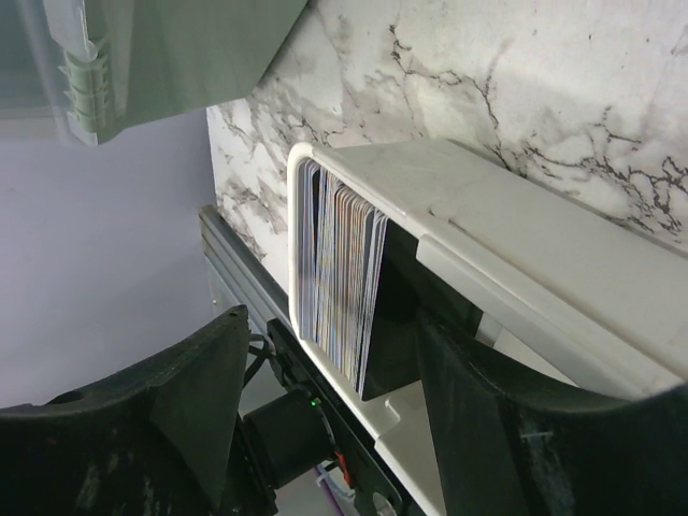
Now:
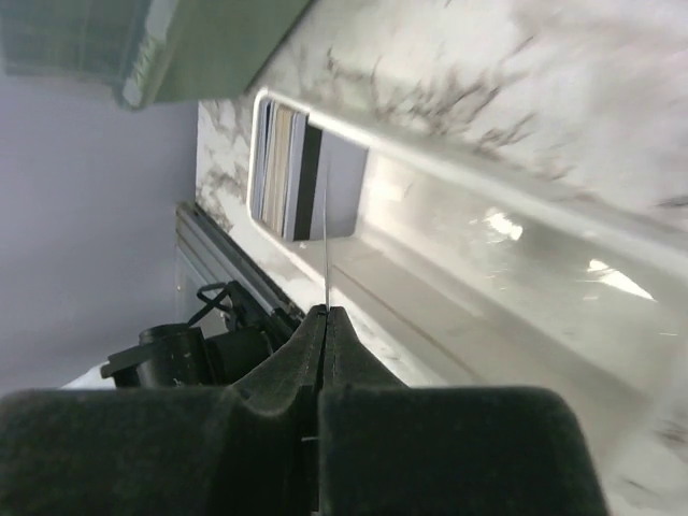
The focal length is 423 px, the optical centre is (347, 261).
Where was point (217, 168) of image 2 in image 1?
[237, 179]
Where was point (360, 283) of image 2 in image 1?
hidden
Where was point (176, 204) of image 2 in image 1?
[198, 208]
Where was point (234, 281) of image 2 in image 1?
[276, 319]
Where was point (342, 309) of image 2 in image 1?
moved
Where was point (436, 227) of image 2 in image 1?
hidden
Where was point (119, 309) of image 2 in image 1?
[153, 330]
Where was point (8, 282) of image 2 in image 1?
[22, 326]
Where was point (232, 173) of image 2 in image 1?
[257, 191]
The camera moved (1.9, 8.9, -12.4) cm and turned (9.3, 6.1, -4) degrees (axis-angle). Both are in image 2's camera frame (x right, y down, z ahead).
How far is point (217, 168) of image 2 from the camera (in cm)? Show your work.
Same point in image 1: (237, 179)
Lens distortion: small
Without the rotation = (237, 179) rotated by (-9.3, -6.1, 4) degrees = (194, 238)
Parallax in y = 238 - 168 = 70 px
Pixels from centre = 238 - 261 = -23 px
Depth = (focal length * move down - pixels from centre * move ahead) / parallax = (423 * 8.9 - (-23) * (-12.4)) / 70 = (3764.7 - 285.2) / 70 = 3479.5 / 70 = 49.7 cm
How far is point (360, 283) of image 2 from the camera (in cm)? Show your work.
Same point in image 1: hidden, so can't triangulate
Depth: about 25.6 cm
